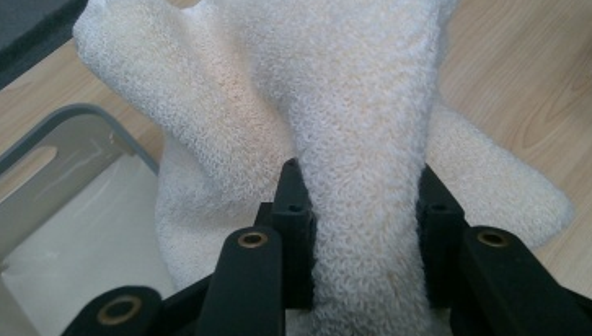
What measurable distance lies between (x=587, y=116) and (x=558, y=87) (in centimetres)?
4.1

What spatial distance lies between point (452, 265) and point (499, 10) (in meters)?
0.424

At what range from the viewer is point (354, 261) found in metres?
0.075

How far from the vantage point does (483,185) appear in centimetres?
10.4

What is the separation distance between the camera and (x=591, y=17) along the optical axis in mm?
375

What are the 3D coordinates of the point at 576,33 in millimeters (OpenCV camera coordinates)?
(313, -150, 371)

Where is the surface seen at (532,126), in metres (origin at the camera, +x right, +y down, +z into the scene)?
(0.242, -0.043, 0.346)

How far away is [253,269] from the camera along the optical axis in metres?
0.065

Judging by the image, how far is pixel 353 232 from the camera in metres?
0.077

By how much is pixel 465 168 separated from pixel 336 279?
0.060 m

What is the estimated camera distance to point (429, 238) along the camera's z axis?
74 millimetres

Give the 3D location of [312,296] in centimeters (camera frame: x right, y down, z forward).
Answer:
(0.4, 2.8, 7.9)

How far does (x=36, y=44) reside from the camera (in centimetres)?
130.1

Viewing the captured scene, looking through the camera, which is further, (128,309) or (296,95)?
(296,95)

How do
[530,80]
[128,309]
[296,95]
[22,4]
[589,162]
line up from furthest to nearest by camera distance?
[22,4] > [530,80] > [589,162] > [296,95] > [128,309]

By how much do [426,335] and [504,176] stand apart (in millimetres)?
58

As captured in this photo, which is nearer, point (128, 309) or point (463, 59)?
point (128, 309)

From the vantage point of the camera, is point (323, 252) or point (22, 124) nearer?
point (323, 252)

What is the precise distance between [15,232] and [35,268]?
3.8cm

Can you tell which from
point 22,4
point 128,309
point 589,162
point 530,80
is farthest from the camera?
point 22,4

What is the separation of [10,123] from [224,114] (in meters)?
0.418

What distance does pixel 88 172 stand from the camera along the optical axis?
0.361 metres

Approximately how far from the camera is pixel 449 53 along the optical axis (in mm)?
379
